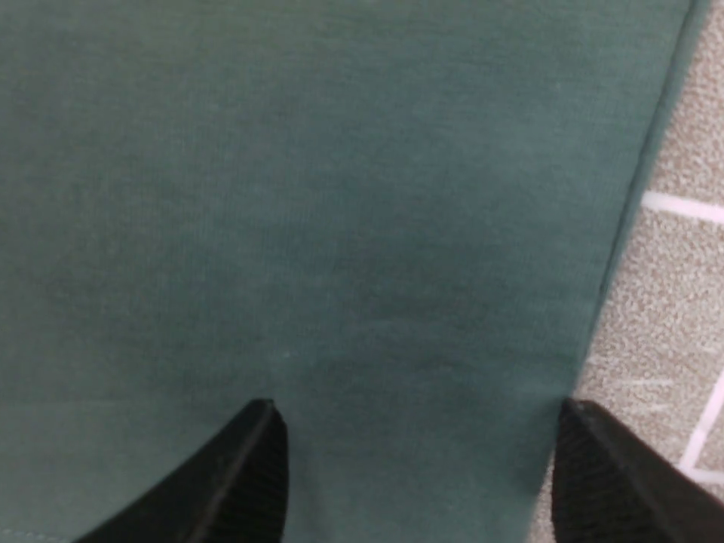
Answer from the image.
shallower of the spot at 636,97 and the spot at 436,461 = spot at 636,97
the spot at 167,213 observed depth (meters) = 0.111
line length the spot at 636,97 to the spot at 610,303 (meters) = 0.034
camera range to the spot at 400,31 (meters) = 0.098
